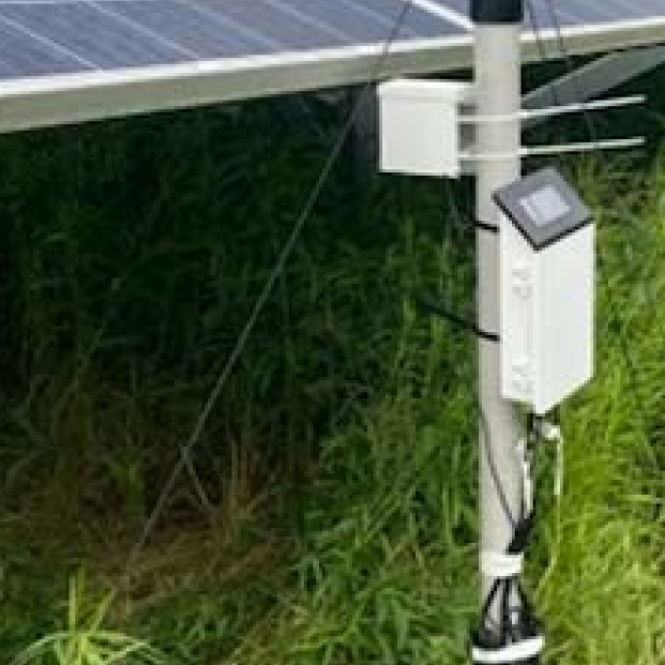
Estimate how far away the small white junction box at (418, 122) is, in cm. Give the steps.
Edge pixels: (424, 79), (424, 178)
Real size ≈ 17.6 cm
Size in pixels = 178 - 79 = 99 px
Focal length ≈ 1740 px
Depth = focal length * real size / size in pixels = 1740 * 17.6 / 99 = 309.3 cm
